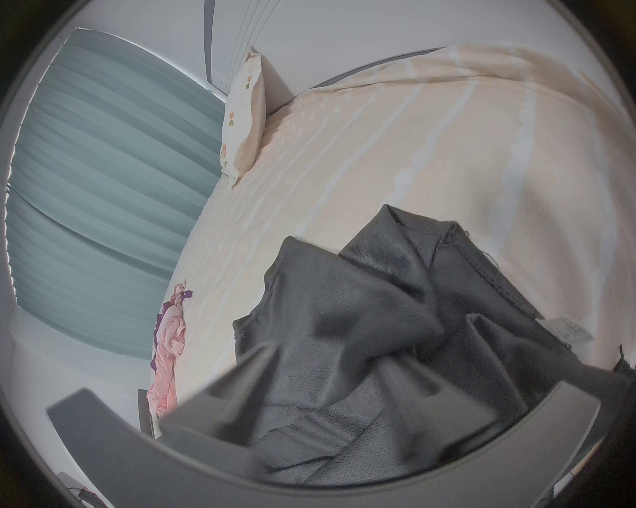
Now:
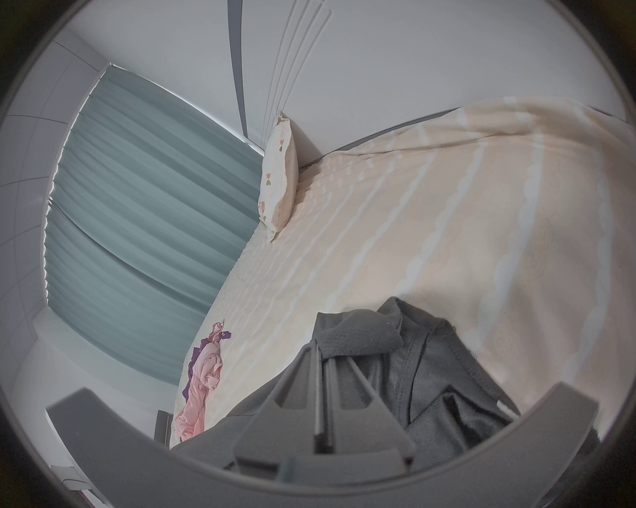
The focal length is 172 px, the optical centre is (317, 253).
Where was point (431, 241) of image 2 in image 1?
[421, 153]
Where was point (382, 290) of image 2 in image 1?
[365, 205]
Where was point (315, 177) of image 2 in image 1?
[284, 119]
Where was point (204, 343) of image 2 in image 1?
[165, 307]
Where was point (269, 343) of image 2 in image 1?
[230, 292]
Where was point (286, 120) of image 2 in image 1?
[257, 56]
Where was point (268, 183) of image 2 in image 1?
[231, 123]
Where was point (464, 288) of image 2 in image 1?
[469, 192]
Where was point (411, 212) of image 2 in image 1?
[396, 131]
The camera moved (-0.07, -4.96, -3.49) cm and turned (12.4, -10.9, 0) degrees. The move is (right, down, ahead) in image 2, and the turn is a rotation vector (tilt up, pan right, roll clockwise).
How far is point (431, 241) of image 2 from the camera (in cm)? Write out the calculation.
In image 1: (421, 153)
Lens distortion: too large to triangulate
Estimated depth ~ 15.4 cm
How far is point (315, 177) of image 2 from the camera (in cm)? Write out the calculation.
In image 1: (284, 119)
Lens distortion: too large to triangulate
Estimated depth ~ 59.2 cm
